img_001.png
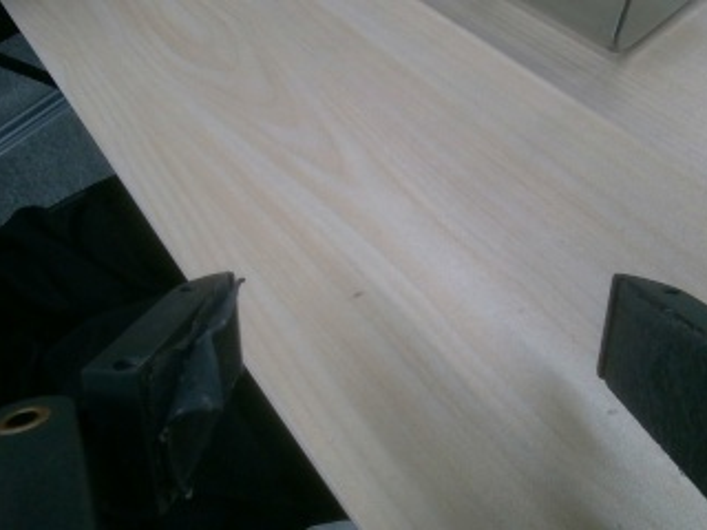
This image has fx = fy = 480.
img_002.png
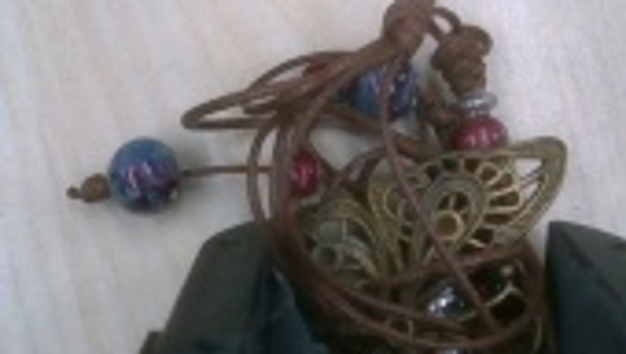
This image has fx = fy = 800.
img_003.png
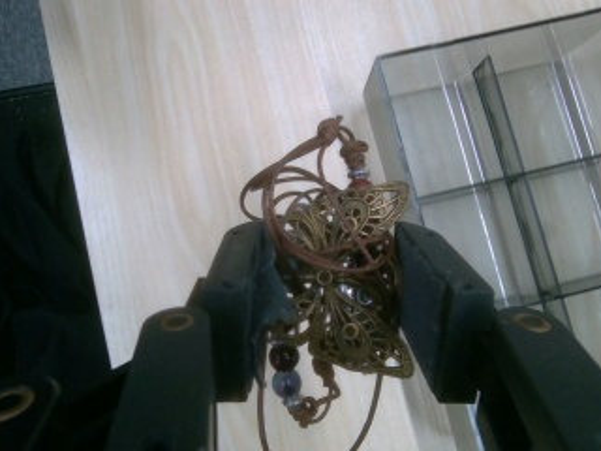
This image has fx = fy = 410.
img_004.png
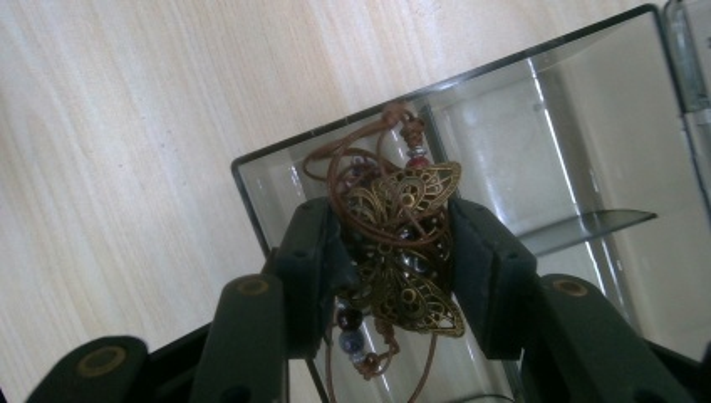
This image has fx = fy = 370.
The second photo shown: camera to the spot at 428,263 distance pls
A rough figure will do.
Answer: Roughly 9 centimeters
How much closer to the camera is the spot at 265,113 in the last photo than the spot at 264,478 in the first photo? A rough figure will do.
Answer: 7 centimeters
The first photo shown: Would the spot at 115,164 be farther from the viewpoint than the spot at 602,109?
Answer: Yes
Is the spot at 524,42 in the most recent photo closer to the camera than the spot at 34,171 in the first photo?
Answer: Yes
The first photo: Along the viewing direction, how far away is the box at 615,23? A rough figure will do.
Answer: Roughly 14 centimeters
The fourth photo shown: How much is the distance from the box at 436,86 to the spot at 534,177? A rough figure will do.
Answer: Roughly 5 centimeters
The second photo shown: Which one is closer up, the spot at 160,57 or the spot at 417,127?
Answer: The spot at 417,127
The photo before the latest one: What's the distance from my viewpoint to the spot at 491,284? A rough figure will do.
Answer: Roughly 21 centimeters
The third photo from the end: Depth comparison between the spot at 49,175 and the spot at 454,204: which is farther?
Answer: The spot at 49,175
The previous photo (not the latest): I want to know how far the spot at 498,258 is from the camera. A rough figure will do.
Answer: Roughly 21 centimeters
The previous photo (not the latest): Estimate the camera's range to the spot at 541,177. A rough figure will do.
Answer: Roughly 22 centimeters
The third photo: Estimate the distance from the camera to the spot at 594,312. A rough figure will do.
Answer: Roughly 21 centimeters
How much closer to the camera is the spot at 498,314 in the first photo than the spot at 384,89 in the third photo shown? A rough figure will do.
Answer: 5 centimeters
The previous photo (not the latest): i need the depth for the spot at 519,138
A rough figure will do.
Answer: Roughly 22 centimeters
